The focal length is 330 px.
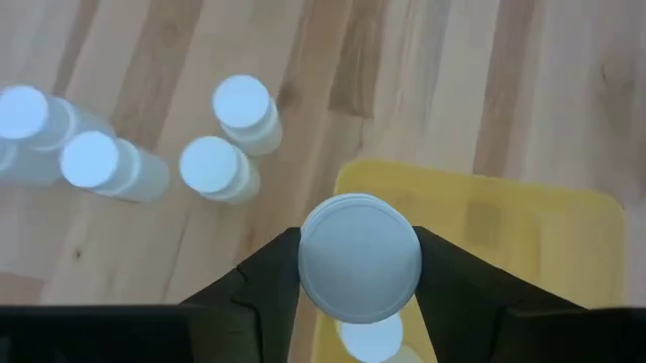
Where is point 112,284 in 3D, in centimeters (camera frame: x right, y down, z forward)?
(-16.9, 8.1, 25.8)

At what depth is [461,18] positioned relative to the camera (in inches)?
11.83

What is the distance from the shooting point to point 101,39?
0.29 metres

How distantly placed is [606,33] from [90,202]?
481 millimetres

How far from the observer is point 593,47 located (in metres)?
0.30

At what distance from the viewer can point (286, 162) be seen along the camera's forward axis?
0.28 meters

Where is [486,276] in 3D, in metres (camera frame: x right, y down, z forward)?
(0.035, 0.020, 0.070)

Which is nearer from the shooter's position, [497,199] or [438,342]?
[438,342]

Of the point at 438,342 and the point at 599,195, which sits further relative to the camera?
the point at 599,195

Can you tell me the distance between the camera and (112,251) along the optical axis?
26.1 centimetres

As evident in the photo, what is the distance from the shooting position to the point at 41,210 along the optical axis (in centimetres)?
26.5

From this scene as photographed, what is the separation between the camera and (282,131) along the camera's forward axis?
0.27 metres

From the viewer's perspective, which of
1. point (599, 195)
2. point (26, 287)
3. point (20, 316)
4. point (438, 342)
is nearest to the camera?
point (20, 316)

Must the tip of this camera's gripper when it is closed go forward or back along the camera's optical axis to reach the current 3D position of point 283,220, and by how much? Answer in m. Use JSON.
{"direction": "forward", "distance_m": 0.160}

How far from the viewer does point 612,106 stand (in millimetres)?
290

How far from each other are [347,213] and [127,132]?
256mm

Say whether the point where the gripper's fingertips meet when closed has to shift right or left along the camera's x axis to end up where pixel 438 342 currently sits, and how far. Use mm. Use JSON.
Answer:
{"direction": "right", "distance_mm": 19}

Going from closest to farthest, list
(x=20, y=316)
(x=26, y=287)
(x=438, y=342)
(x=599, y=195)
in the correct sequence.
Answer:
(x=20, y=316) → (x=438, y=342) → (x=26, y=287) → (x=599, y=195)

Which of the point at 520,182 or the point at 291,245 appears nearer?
the point at 291,245

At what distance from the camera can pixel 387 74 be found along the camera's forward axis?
290mm

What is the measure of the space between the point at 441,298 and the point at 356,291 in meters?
0.02

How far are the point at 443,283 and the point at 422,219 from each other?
7.82 inches

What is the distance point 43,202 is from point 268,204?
7.26 inches

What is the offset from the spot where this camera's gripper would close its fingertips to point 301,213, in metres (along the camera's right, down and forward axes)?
(-0.030, 0.006, 0.161)

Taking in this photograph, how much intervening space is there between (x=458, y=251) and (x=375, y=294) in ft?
0.09

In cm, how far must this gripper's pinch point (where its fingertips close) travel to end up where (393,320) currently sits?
10.5

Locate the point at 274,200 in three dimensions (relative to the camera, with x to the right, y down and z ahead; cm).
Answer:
(-4.2, 1.4, 27.1)
